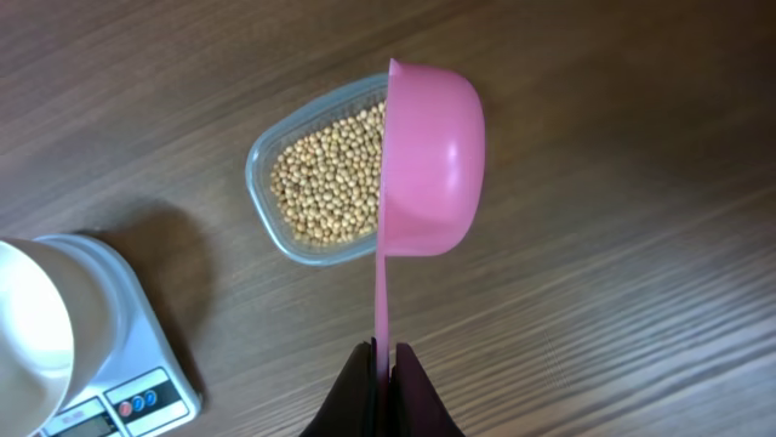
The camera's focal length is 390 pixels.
Input: How much do I need to move up or down, in my own frame, to center the gripper on the scale near (138, 399)?
Output: 24.2 centimeters down
Input: By how much, and which way, is the scale near (138, 399) off to the side of the gripper?
Output: 23.6 centimeters left
Input: Hey, is the hand aimed at the bowl near (357, 96) to within about 2 centimeters? Write 1 for yes and 0 for no.
Output: 0
